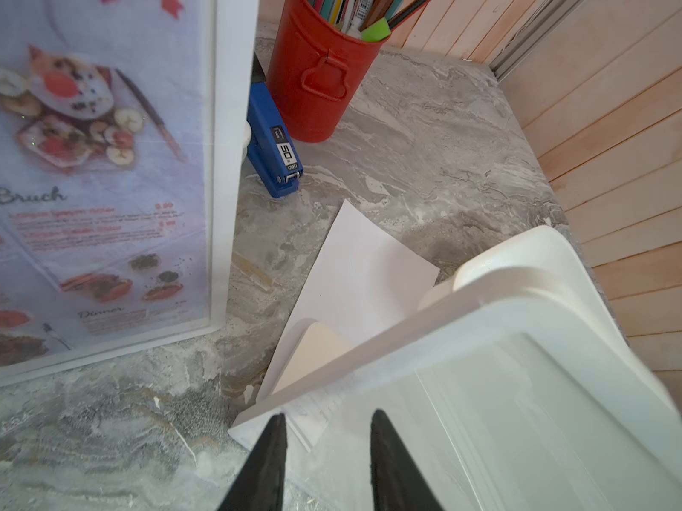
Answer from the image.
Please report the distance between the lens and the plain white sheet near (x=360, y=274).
around 11.6 in
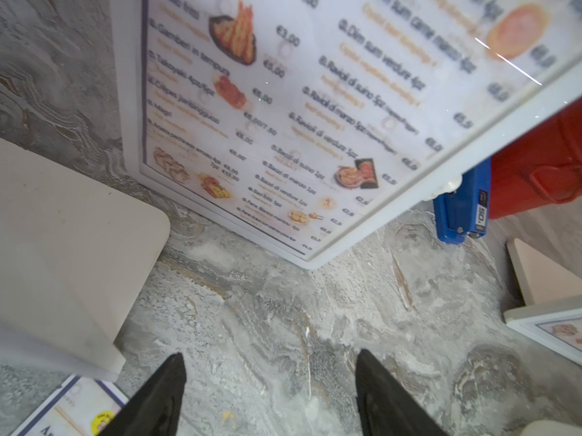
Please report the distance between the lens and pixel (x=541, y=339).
around 11.6 in
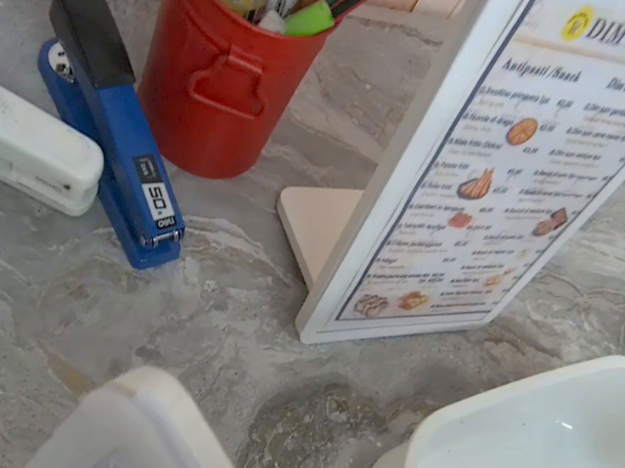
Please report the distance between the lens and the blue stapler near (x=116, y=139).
around 12.4 in
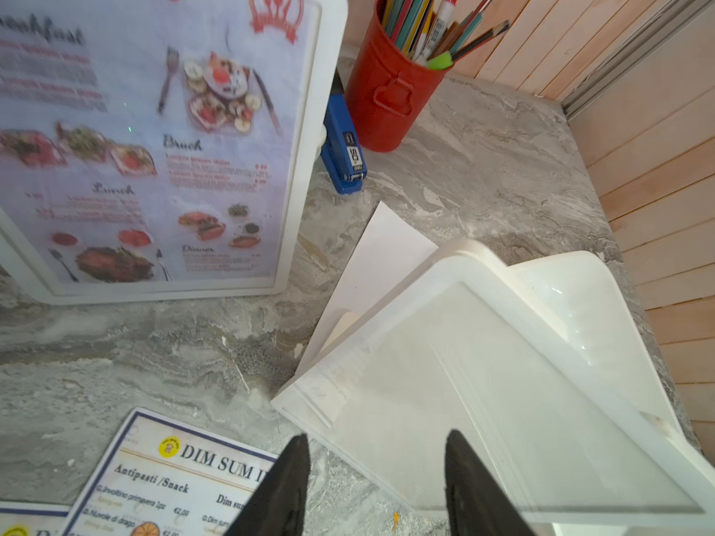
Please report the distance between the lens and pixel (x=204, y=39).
around 4.9 in
